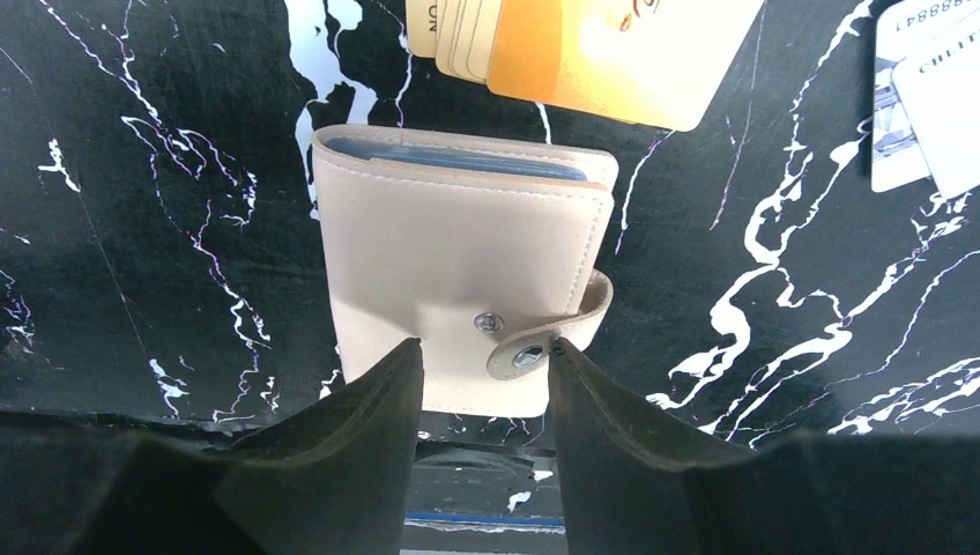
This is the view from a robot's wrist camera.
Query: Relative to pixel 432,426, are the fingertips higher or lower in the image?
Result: higher
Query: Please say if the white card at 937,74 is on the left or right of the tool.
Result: right
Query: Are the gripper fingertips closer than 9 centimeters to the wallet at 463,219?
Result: yes
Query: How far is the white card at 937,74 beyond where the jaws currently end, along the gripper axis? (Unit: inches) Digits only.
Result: 1.2
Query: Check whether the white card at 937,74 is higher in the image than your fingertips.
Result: yes
